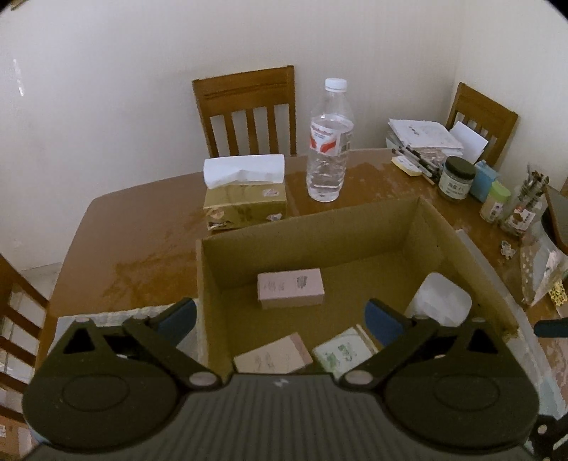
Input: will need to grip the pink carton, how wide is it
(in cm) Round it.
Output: Somewhere near 4 centimetres.
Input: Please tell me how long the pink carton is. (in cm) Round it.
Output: It measures roughly 8 centimetres.
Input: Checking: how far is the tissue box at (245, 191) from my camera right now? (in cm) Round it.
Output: It's about 41 centimetres away.
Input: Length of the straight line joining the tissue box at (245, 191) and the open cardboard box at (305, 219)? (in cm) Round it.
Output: Somewhere around 16 centimetres.
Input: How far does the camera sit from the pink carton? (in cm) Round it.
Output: Depth: 31 centimetres.
